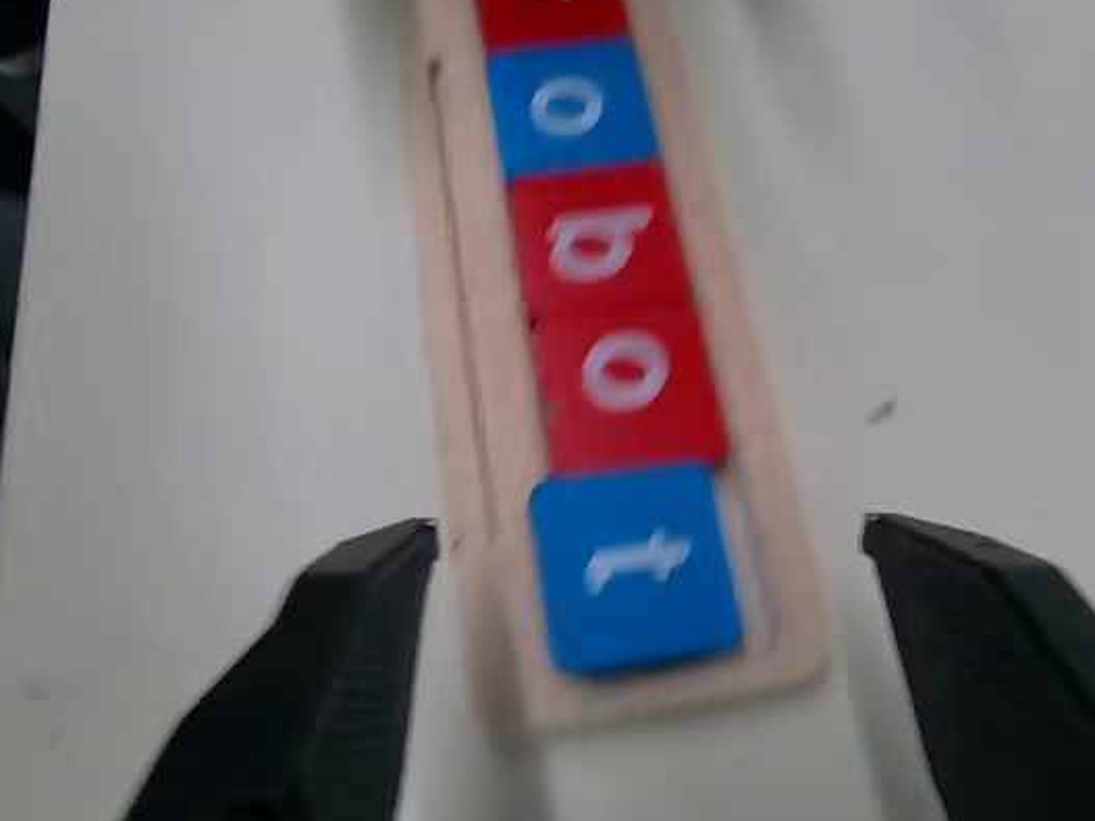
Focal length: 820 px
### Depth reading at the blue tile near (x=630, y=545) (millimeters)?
135 millimetres

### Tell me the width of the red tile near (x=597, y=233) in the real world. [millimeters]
30 millimetres

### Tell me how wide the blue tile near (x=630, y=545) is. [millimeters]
30 millimetres

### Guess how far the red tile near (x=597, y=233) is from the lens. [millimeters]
153 millimetres

